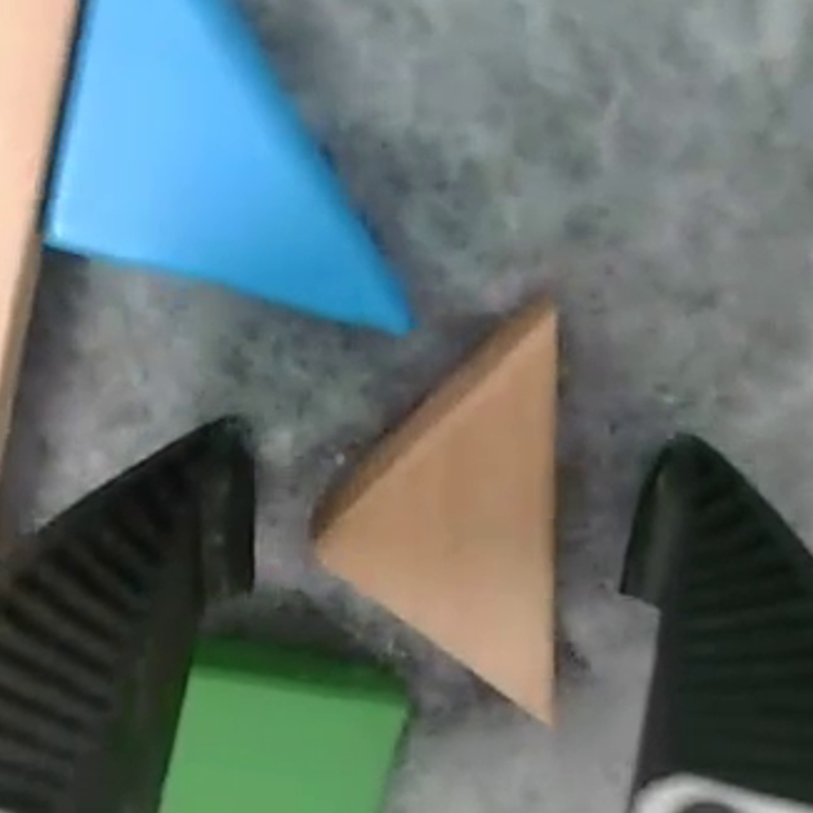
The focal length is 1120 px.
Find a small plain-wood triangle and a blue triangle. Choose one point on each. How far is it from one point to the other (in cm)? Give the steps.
Small plain-wood triangle: pixel (462, 532), depth: about 11.0 cm
Blue triangle: pixel (180, 143), depth: about 9.9 cm
Difference in the image plane: about 4.5 cm
Depth difference = 11.0 - 9.9 = 1.1 cm
Distance = sqrt(difference in the image plane^2 + depth difference^2) = sqrt(4.5^2 + 1.1^2) = 4.6 cm
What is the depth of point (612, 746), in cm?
13.1
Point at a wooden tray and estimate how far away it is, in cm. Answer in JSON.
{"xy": [28, 133], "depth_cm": 10.0}
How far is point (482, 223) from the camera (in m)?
0.109
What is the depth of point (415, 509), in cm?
10.9
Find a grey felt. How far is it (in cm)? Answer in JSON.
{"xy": [716, 6], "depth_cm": 10.2}
